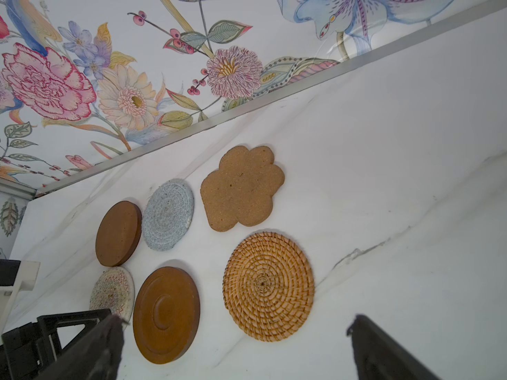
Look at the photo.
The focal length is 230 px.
Give the sideways direction in the photo in which the golden rattan coaster at (269, 281) must be moved to align with the gripper.
[a] right
[b] left
b
The golden rattan coaster at (269, 281) remains still. In the picture, must the tan coaster at (239, 187) travel down or up to get to it?
[a] up
[b] down
b
In the direction the gripper is pointing, would moving 11 in leave the fingertips short of the golden rattan coaster at (269, 281)?
[a] No
[b] Yes
a
